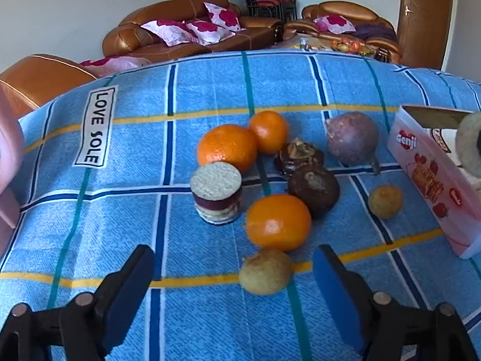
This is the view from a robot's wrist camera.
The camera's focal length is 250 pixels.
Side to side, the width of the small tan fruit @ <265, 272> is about 0.03m.
